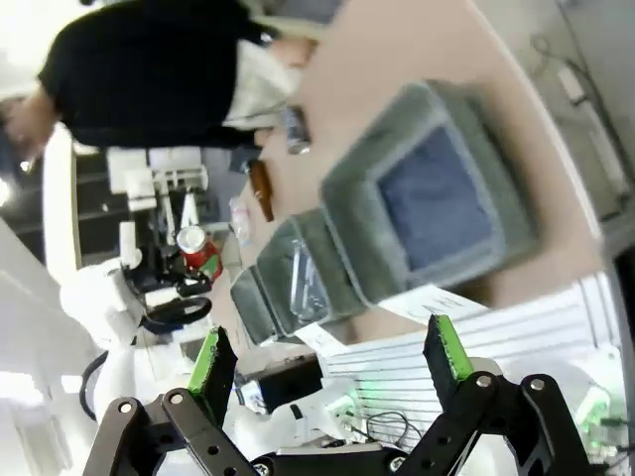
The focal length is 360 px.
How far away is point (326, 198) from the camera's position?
581 mm

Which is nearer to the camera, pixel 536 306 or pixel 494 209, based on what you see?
pixel 494 209

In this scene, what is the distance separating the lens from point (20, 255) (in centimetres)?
261.1

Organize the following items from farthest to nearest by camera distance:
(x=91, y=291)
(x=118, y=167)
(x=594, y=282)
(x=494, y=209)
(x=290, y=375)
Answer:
(x=118, y=167)
(x=290, y=375)
(x=91, y=291)
(x=594, y=282)
(x=494, y=209)

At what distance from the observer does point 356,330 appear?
752mm

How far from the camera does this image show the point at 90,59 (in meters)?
0.651

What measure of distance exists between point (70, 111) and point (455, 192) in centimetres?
87.3

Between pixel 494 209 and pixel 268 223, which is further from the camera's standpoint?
pixel 268 223

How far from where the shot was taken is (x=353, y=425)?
1041 millimetres

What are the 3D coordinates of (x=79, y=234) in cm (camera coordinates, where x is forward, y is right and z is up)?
(528.7, -409.0, 18.5)

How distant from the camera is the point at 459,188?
0.446 meters

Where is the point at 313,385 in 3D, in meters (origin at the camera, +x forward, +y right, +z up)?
(2.111, -0.030, -0.859)

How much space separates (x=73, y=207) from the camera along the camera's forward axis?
521.9 centimetres

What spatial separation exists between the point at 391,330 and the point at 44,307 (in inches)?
156.42

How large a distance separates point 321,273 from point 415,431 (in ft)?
1.725

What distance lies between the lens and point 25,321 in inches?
96.16

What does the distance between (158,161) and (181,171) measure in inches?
16.13

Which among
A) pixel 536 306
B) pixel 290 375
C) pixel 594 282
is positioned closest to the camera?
pixel 594 282

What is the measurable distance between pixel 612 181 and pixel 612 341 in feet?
2.298

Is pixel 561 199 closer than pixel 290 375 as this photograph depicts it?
Yes

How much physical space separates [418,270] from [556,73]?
3.058 ft

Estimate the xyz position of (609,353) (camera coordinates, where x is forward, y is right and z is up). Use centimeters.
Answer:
(38.5, 42.4, -15.7)

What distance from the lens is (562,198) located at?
0.325m
